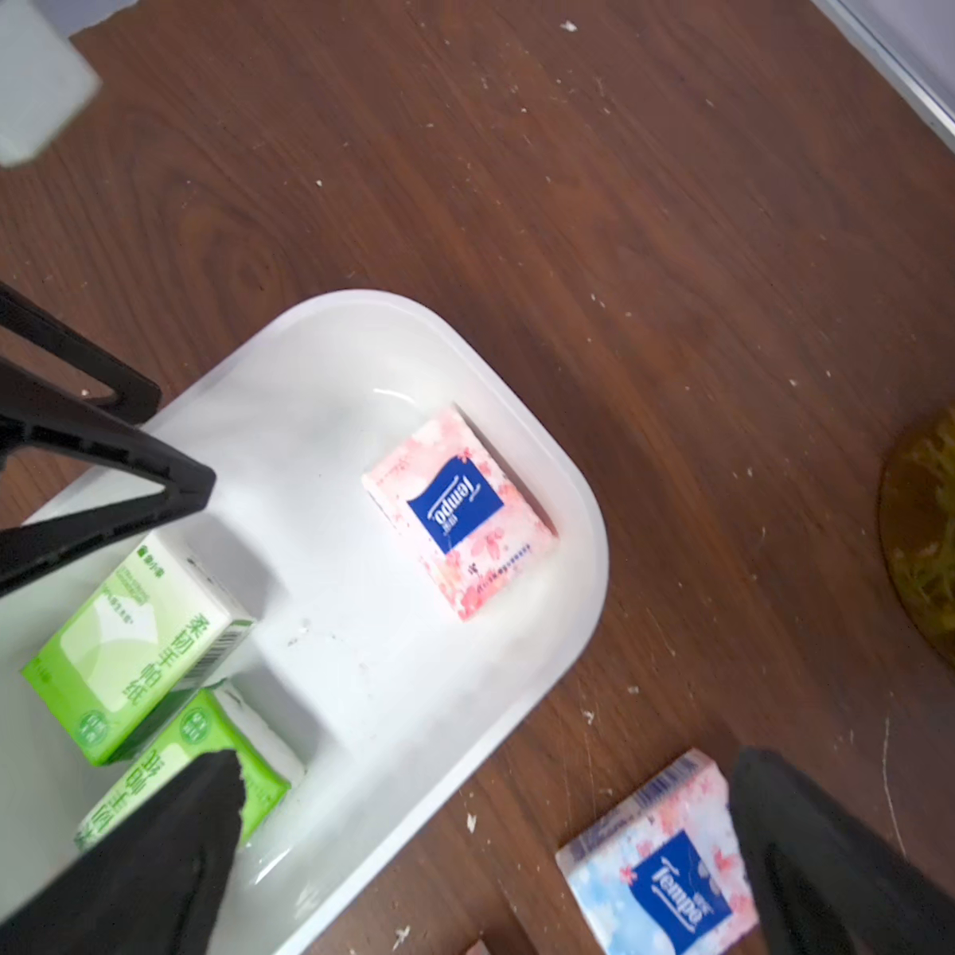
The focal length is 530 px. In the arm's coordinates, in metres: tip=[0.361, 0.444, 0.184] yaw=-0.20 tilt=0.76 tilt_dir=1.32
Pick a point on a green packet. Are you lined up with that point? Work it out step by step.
Green packet: pixel (156, 628)
Going straight down, the gripper lands at: (456, 708)
Error right in the picture ≈ -0.124 m
Error up in the picture ≈ 0.029 m
Picture right, in the arm's axes = (cos(yaw), sin(yaw)) = (cos(-0.20), sin(-0.20)) = (0.980, -0.199)
Picture up, in the arm's axes = (-sin(yaw), cos(yaw)) = (0.199, 0.980)
Move = error right × picture right + error up × picture up = -0.124 × (0.980, -0.199) + 0.029 × (0.199, 0.980) = (-0.116, 0.053) m
Target = tip + move = (0.361, 0.444) + (-0.116, 0.053) = (0.245, 0.497) m
Distance to move = √((-0.116)² + 0.053²) = 0.128 m
Lined up (within 0.02 m)? 0.128 ≥ 0.02, so no
